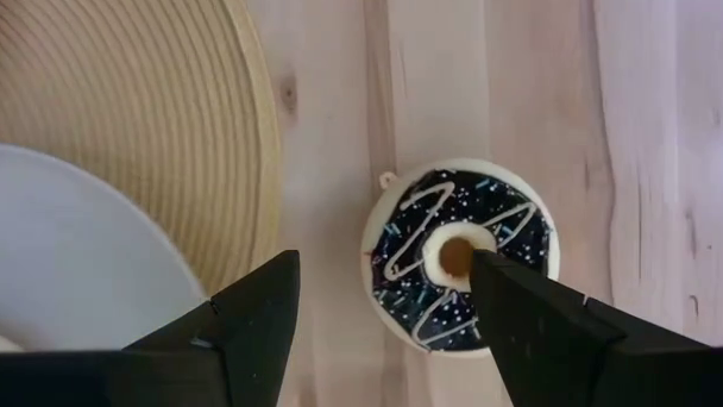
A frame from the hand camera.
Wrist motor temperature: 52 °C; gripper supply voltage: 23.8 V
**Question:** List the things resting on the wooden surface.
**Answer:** There is a donut with dark icing and sprinkles, a round ribbed tan mat, and a smooth white object that looks like a plate.

**Question:** Camera-to-chocolate donut at x=460, y=257 range?
**Answer:** 160 millimeters

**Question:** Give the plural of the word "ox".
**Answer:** The plural of "ox" is "oxen".

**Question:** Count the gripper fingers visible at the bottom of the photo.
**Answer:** Two gripper fingers are visible.

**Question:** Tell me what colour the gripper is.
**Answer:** The gripper is black.

**Question:** How far would I have to move to get from pixel x=496, y=404 to pixel x=401, y=314 in a straight line?
**Answer:** 78 millimeters

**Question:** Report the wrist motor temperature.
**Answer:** The wrist motor temperature is 52 °C.

